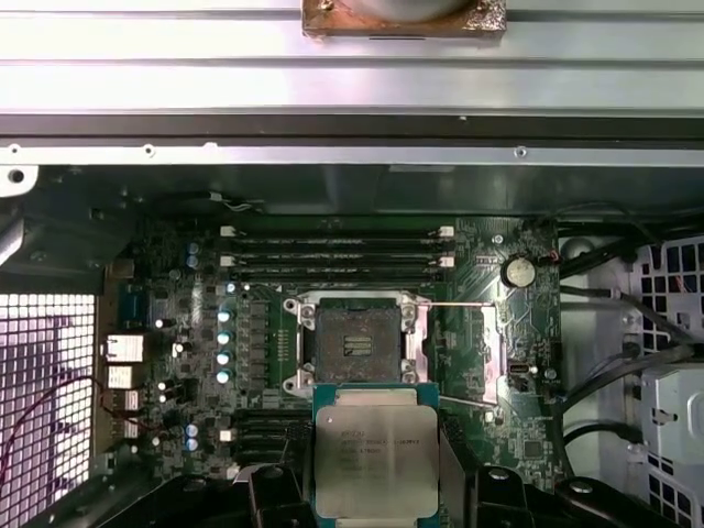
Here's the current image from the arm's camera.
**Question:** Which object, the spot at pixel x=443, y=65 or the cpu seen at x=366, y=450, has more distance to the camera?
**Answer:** spot at pixel x=443, y=65

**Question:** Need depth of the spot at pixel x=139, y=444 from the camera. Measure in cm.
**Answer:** 29.4

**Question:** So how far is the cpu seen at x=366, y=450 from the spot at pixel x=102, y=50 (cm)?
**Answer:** 35.2

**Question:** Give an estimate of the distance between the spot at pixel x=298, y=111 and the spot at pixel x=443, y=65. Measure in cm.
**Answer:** 11.7

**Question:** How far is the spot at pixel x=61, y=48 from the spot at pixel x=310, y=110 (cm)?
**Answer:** 19.8

